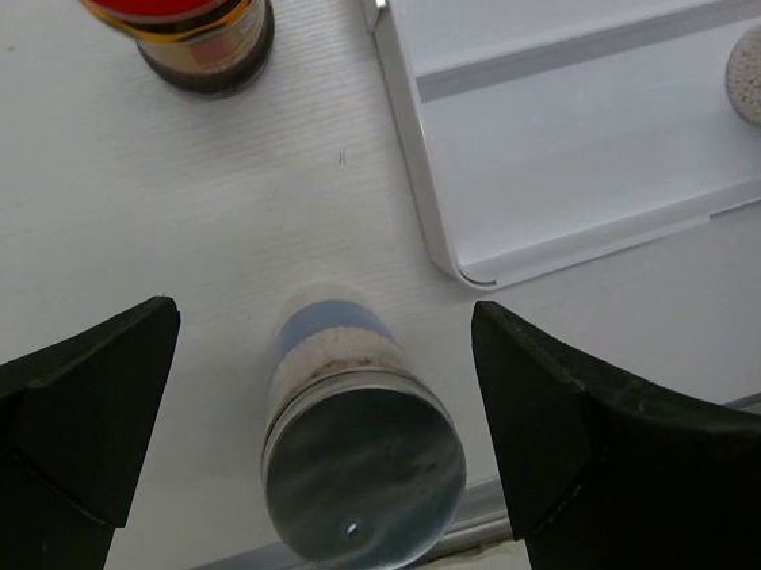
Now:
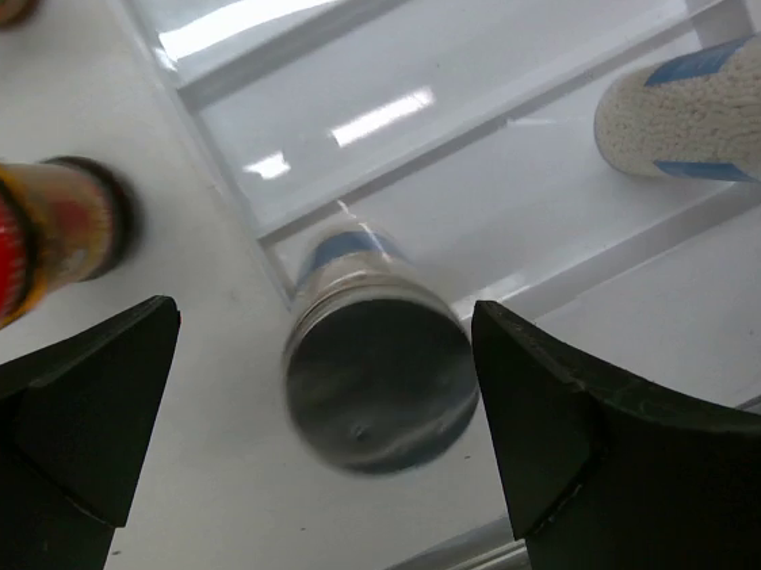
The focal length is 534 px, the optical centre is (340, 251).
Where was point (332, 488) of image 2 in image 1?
hidden
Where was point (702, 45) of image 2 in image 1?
out of view
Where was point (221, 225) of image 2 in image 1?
[349, 78]
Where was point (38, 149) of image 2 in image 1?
out of view
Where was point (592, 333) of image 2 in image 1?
[682, 277]
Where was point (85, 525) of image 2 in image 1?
on the gripper
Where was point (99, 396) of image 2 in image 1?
on the gripper
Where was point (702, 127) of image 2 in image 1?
out of view
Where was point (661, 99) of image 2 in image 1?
out of view
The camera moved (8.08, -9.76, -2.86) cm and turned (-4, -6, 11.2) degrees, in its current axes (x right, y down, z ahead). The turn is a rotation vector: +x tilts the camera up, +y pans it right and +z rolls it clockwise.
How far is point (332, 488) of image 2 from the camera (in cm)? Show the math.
In image 1: hidden, so can't triangulate
Depth by eye: about 32.9 cm
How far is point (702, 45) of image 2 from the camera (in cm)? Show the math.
In image 1: out of view, so can't triangulate
Depth by eye: about 29.0 cm
